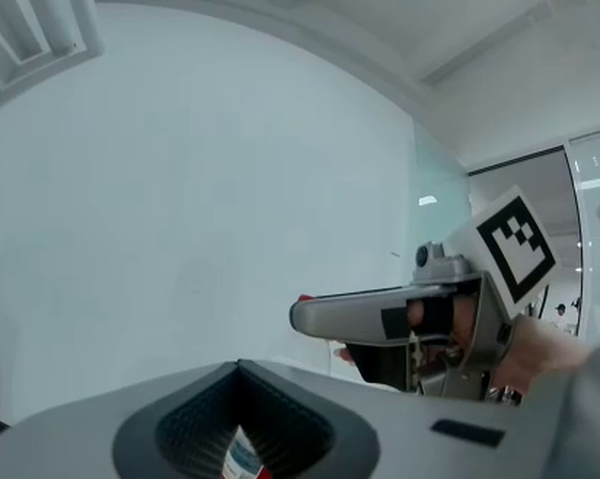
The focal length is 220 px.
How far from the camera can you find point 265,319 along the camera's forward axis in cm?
88.8

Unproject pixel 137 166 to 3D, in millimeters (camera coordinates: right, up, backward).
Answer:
(-610, 301, -681)

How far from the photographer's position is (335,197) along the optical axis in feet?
3.708

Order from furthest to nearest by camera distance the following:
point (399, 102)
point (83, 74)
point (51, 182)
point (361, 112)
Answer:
point (399, 102)
point (361, 112)
point (83, 74)
point (51, 182)

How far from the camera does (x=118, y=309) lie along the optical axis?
1.964 feet

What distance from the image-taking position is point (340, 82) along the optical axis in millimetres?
1279

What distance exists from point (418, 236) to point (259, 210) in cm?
100.5

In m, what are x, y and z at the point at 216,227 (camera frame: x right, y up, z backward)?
(-0.325, 0.049, -0.819)

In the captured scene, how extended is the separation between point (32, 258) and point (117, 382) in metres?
0.603

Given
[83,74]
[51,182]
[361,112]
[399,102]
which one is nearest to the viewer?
[51,182]

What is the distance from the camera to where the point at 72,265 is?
0.521m

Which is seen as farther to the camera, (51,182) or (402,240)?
(402,240)

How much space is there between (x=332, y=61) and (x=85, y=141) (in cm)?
179.9

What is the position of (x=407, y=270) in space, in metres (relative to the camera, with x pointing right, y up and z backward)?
(0.673, -0.181, -1.375)

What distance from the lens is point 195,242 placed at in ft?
2.537

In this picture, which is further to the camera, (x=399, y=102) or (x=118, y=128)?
(x=399, y=102)

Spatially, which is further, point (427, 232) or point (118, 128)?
point (427, 232)

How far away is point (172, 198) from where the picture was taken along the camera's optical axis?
74.2cm

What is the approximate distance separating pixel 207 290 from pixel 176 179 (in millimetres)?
460

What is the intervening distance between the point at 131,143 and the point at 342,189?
1007mm

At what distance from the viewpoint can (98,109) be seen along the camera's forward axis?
60.1 centimetres

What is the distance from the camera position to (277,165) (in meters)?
0.984

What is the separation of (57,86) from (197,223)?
0.971 m
